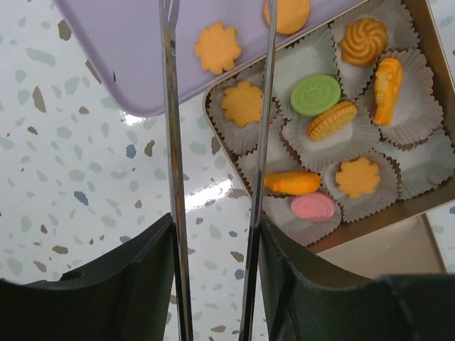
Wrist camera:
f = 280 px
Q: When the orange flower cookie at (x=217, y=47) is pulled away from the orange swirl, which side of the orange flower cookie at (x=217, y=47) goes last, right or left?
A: right
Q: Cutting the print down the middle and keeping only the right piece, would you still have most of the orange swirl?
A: yes
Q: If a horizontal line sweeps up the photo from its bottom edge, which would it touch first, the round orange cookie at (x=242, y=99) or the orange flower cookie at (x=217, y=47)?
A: the round orange cookie
